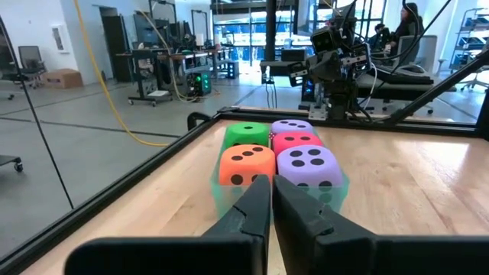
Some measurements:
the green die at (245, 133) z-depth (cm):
46
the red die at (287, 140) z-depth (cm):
43
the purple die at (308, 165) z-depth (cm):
33
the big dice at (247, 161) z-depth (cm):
35
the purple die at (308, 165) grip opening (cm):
8
